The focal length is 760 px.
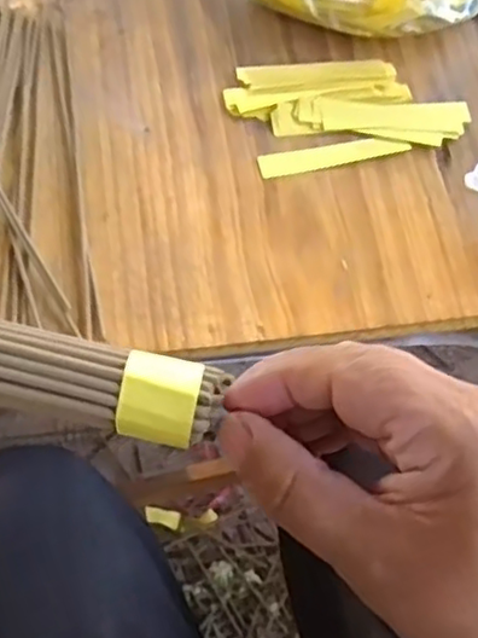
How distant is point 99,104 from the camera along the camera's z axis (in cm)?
59.8

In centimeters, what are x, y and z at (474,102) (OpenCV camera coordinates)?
(18.2, -16.5, 58.7)

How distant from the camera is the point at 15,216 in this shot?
53.0 centimetres

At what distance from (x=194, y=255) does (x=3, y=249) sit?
0.12 meters

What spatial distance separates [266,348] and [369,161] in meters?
0.17

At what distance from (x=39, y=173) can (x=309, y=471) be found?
1.377ft

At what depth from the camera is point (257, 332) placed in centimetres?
48.4

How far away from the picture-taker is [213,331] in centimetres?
48.7

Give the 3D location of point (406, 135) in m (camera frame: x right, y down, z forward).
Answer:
(0.125, -0.134, 0.569)

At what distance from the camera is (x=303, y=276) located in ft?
1.67

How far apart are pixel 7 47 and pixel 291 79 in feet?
0.72

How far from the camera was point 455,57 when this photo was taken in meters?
0.62

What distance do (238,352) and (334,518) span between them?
0.30 metres

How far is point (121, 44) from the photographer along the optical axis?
634 millimetres

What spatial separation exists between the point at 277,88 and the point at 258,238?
0.14 meters

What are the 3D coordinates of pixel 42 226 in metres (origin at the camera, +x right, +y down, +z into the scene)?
(-0.129, -0.060, 0.530)

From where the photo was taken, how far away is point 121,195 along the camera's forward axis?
549 mm

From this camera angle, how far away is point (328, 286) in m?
0.50
